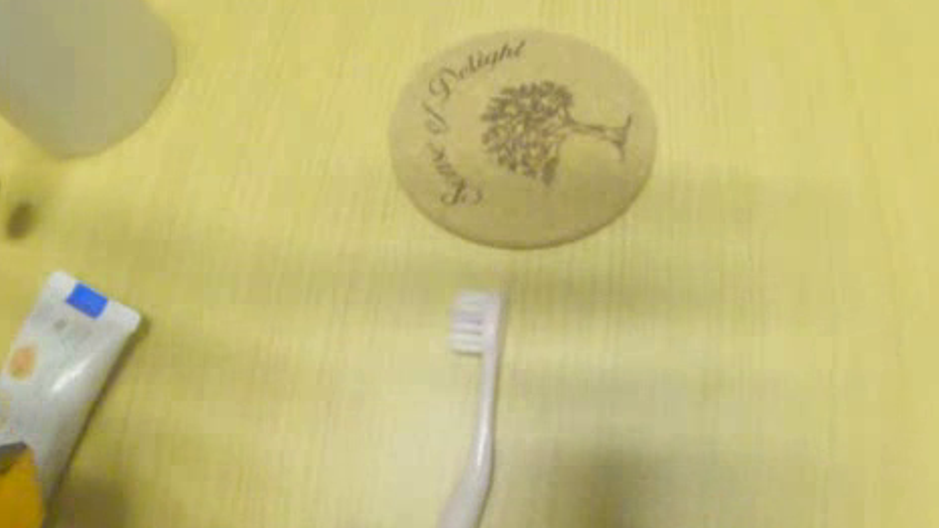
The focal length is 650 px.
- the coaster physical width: 9.4 centimetres
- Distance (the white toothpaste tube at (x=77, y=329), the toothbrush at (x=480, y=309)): 13.9 centimetres
